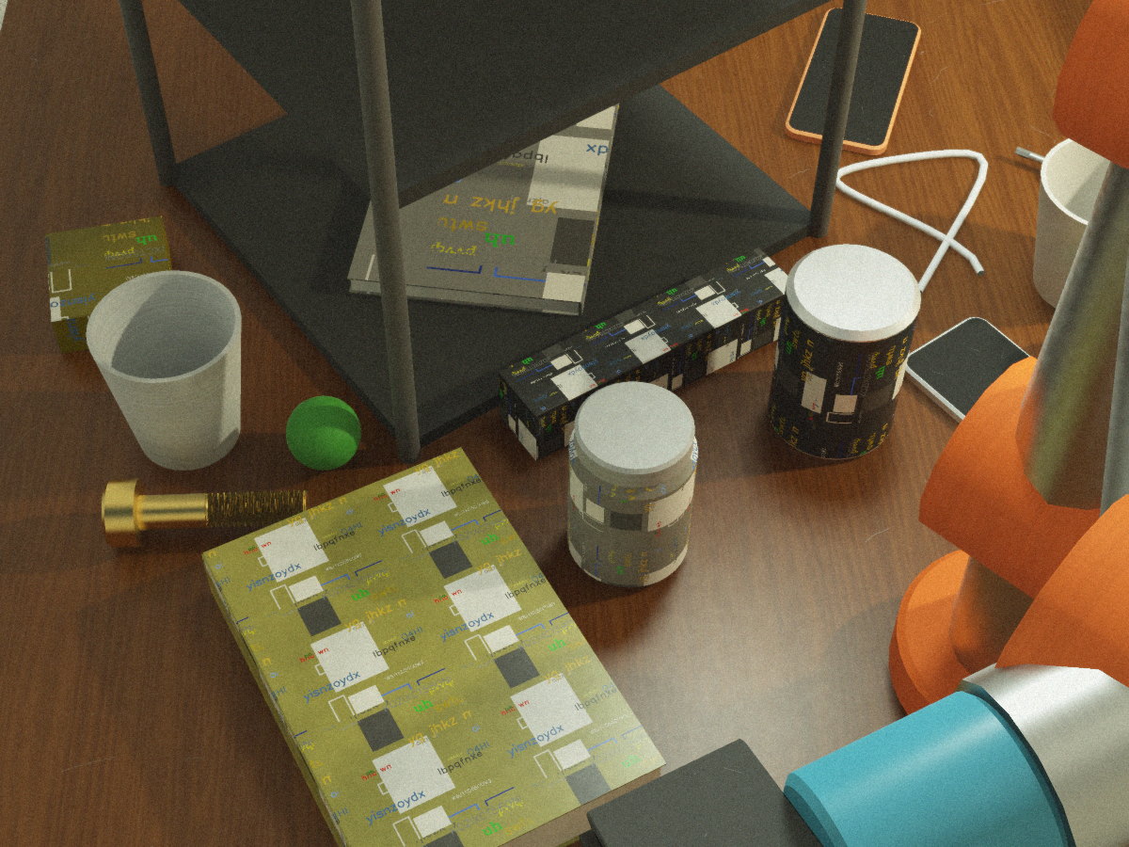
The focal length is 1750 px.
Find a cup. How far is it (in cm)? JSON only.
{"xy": [169, 344], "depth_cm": 102.3}
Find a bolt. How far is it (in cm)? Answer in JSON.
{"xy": [187, 510], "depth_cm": 96.5}
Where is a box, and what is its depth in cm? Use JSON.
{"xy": [645, 348], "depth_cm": 102.5}
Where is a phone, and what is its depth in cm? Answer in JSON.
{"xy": [870, 87], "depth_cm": 123.0}
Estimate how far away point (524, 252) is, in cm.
110.0
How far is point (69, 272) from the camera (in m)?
1.077
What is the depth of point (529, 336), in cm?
107.2
